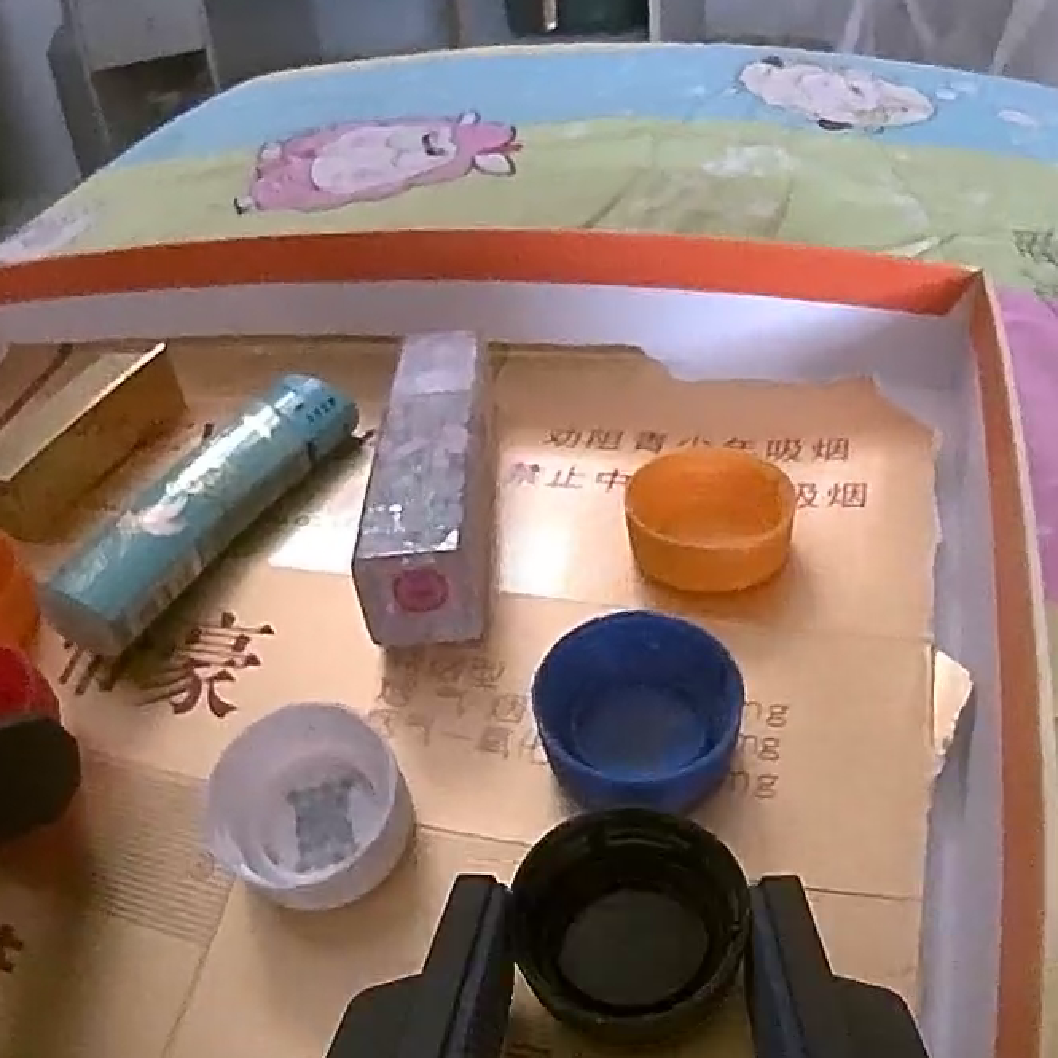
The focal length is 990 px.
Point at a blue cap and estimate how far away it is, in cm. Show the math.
Location: (639, 690)
Endpoints: (530, 706), (742, 714)
Size in the image = sqrt((742 - 530)**2 + (714 - 706)**2) = 212 px
Physical size ~ 3.1 cm
Distance = focal length * physical size / size in the image = 990 * 3.1 / 212 = 14.5 cm
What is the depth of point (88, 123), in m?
1.672
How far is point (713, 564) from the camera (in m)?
0.167
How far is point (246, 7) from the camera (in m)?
1.451
